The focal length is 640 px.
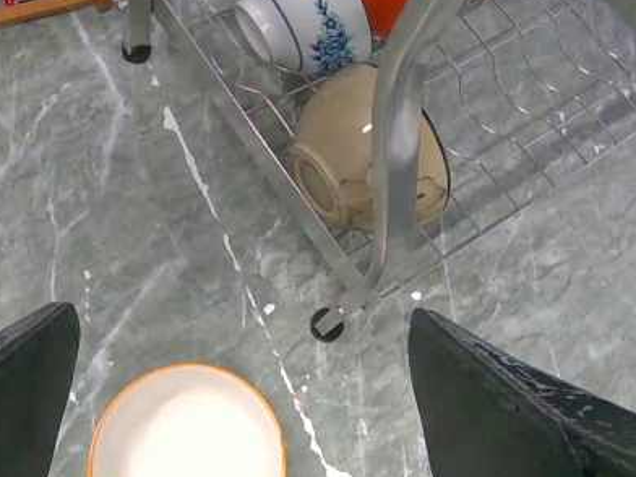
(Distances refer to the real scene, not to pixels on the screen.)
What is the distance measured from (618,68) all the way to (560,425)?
2.030 ft

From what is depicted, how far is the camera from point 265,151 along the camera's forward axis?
450mm

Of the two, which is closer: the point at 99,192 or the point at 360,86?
the point at 360,86

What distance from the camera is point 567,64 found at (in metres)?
0.608

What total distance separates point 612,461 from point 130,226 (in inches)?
16.12

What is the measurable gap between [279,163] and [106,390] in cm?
19.4

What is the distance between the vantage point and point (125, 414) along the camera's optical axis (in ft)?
1.196

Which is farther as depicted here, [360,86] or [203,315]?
[203,315]

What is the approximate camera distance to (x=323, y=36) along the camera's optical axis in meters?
0.410

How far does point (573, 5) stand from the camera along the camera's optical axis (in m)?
0.636

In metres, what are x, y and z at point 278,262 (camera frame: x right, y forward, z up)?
(-0.030, 0.464, -0.017)

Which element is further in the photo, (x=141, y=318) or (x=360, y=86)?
(x=141, y=318)

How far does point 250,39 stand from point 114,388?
10.23 inches

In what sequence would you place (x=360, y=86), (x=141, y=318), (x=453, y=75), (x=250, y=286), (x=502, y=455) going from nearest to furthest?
(x=502, y=455) < (x=360, y=86) < (x=141, y=318) < (x=250, y=286) < (x=453, y=75)

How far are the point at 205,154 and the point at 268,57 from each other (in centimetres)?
8.7

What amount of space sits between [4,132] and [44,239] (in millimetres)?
90

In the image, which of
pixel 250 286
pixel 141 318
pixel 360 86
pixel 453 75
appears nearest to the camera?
pixel 360 86

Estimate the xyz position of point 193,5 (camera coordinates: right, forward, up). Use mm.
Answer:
(-104, 524, 195)

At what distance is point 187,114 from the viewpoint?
0.487m

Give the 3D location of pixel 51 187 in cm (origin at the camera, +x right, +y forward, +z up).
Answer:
(-19.1, 43.7, 3.7)

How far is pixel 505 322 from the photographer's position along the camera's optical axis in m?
0.497

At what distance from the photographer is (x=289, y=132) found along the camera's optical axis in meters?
0.506

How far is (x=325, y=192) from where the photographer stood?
0.396 m
